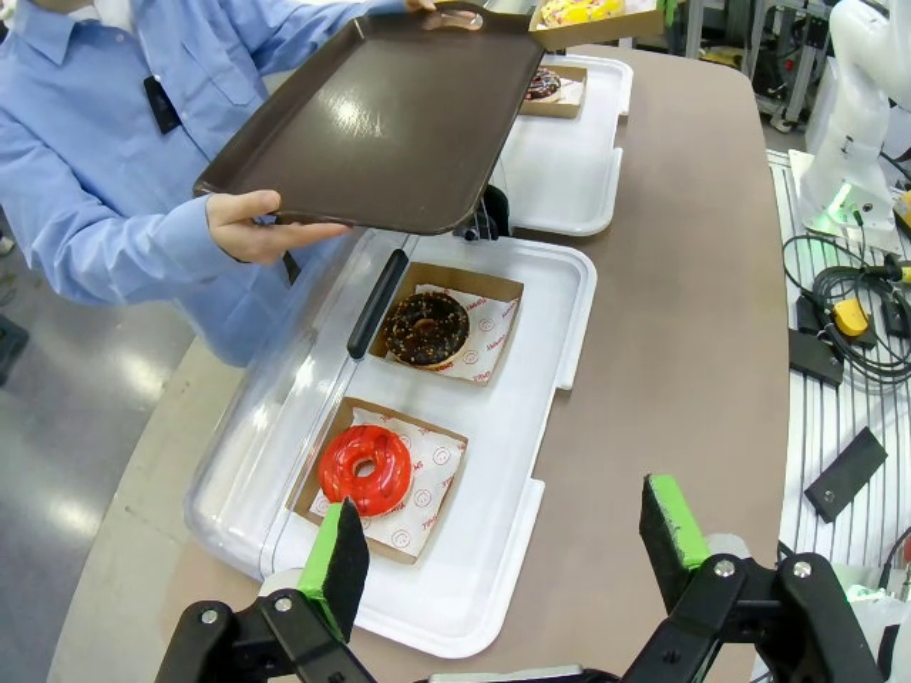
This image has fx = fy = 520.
What is the true 3D distance from the red-glazed donut located at (377, 491) to the dark serving tray located at (385, 134)? (in millimeters) No need to be exact.

347

width of the dark chocolate donut located at (429, 323)? (in millimeters) No need to be exact.

92

When you look at this picture and think about how far things are from the camera, which would you say is nearer, the dark chocolate donut located at (429, 323) or the dark serving tray located at (385, 134)?

dark serving tray

